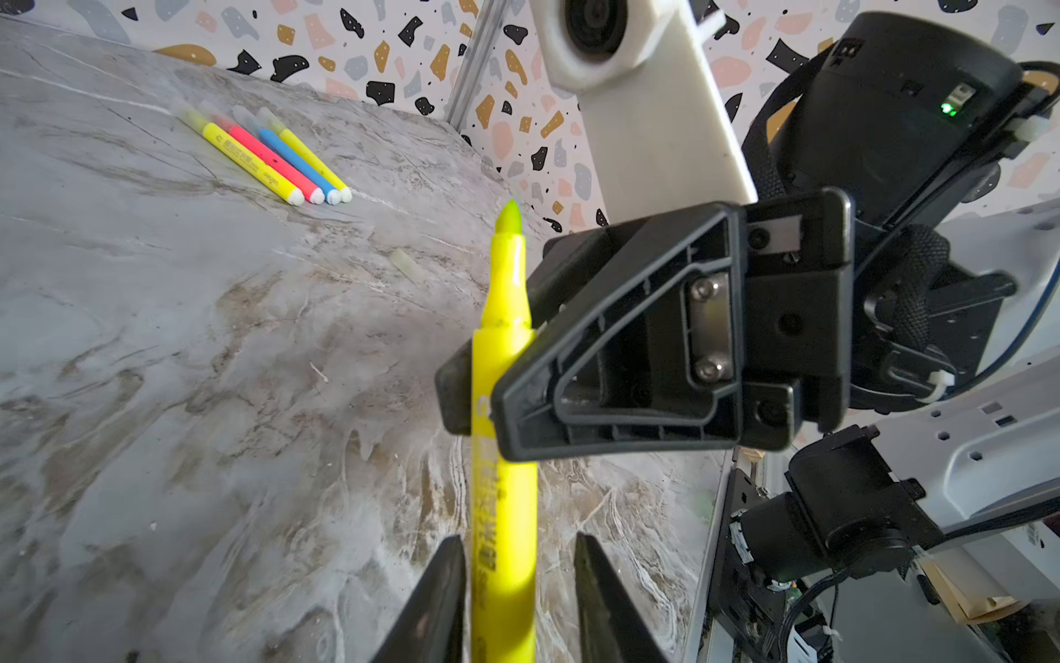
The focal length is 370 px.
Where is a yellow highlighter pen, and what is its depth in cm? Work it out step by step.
Pixel: (266, 116)
Edges: (259, 110), (352, 199)
Size in pixels = sqrt((352 - 259)^2 + (199 - 110)^2) = 129 px
Real size ≈ 13.4 cm
Depth = focal length * real size / size in pixels = 370 * 13.4 / 129 = 38.4 cm
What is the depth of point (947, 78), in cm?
11.9
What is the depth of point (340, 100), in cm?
53.7
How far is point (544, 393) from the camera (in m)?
0.085
